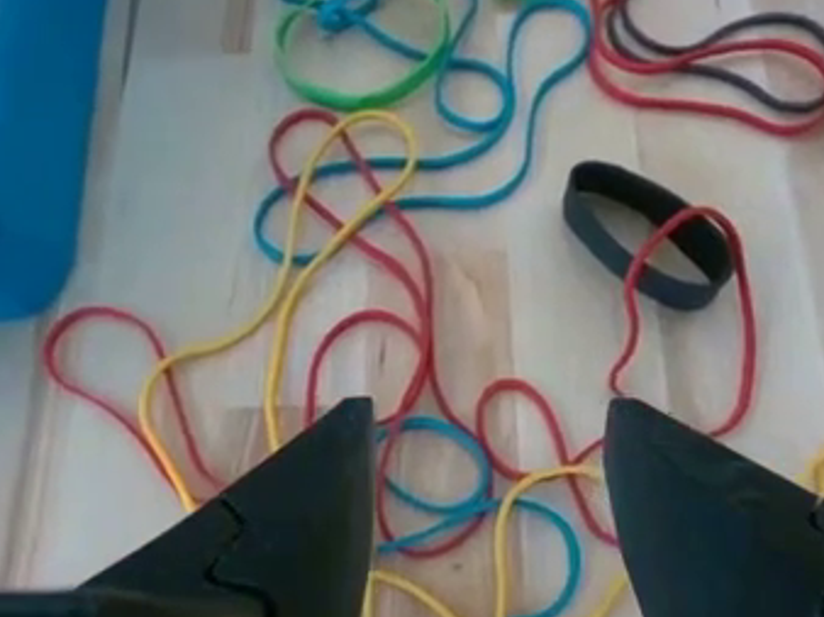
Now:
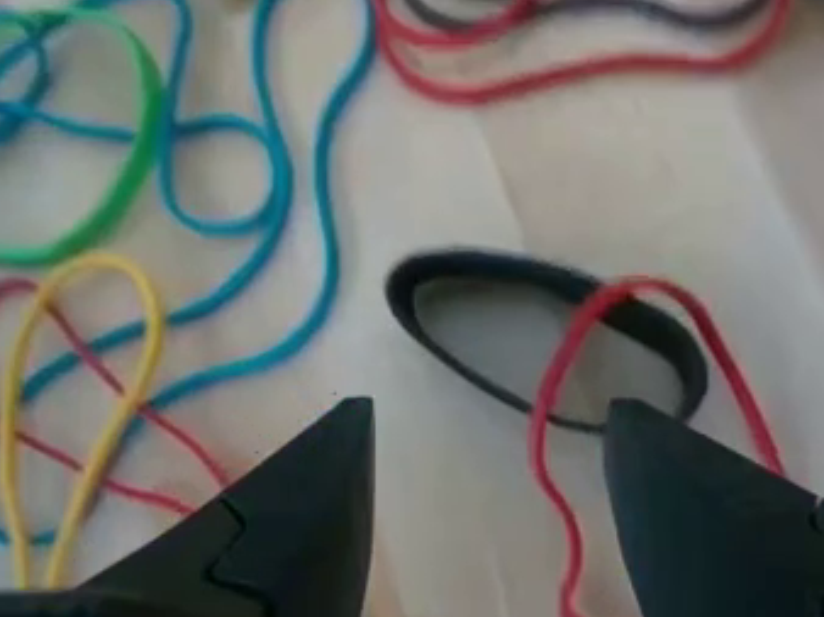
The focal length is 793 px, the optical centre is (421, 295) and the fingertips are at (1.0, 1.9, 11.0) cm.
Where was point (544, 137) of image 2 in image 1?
[670, 137]
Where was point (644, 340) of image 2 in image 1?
[691, 256]
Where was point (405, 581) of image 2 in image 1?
[518, 343]
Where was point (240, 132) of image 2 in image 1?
[488, 76]
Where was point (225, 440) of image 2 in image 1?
[432, 240]
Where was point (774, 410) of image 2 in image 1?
[759, 316]
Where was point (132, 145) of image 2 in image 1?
[425, 60]
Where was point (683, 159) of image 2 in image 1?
[746, 173]
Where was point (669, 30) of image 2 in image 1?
[758, 105]
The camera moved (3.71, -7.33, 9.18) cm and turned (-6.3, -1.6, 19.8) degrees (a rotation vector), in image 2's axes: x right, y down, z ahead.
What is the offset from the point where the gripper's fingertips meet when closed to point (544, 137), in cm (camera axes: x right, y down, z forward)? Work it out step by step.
Match in image 1: (670, 137)
Lens distortion: small
Without the rotation = (670, 137) rotated by (6.3, 1.6, -19.8) degrees = (616, -39)
Disparity in y = -39 - 137 = -176 px
Pixels from centre = -39 - 295 = -334 px
Depth = (focal length × move down - pixels from centre × move ahead) / disparity = (793 × (-7.33) - (-334) × 9.18) / (-176) = (-5812.69 - (-3066.12)) / (-176) = -2746.57 / (-176) = 15.6 cm
Right of the camera = (x - centre x) × depth / focal length = (544 - 421) × 15.6 / 793 = 2.4 cm
Down from the camera = (y - centre y) × depth / focal length = (137 - 295) × 15.6 / 793 = -3.1 cm
From the fingertips = (right, down, depth) - fingertips = (2.4, -3.1, 15.6) - (1.0, 1.9, 11.0) = (1.4, -5.0, 4.6) cm
Between the fingers? no
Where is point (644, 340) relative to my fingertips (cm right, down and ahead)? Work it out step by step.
Match in image 1: (691, 256)
Lens distortion: small
Without the rotation = (691, 256) rotated by (6.3, 1.6, -19.8) degrees = (675, 73)
Disparity in y = 73 - 340 = -267 px
Pixels from centre = 73 - 295 = -222 px
Depth = (focal length × move down - pixels from centre × move ahead) / disparity = (793 × (-7.33) - (-222) × 9.18) / (-267) = (-5812.69 - (-2037.96)) / (-267) = -3774.73 / (-267) = 14.1 cm
Right of the camera = (x - centre x) × depth / focal length = (644 - 421) × 14.1 / 793 = 4.0 cm
Down from the camera = (y - centre y) × depth / focal length = (340 - 295) × 14.1 / 793 = 0.8 cm
From the fingertips = (right, down, depth) - fingertips = (4.0, 0.8, 14.1) - (1.0, 1.9, 11.0) = (3.0, -1.1, 3.1) cm
Between the fingers? no
